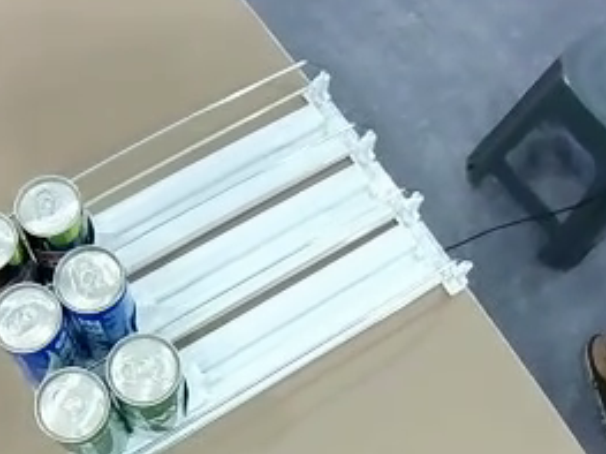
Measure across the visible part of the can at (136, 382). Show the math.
Physical size: about 5.3 cm
Opposite edges: (107, 382), (185, 382)
Size in pixels = 185 - 107 = 78 px
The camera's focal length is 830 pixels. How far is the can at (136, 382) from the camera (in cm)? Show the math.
Distance from the camera = focal length * physical size / size in pixels = 830 * 5.3 / 78 = 56.4 cm
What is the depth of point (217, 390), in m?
0.69
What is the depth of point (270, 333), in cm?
71.4
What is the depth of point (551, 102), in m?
1.48
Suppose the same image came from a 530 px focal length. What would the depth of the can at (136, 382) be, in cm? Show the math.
Distance from the camera = focal length * physical size / size in pixels = 530 * 5.3 / 78 = 36.0 cm
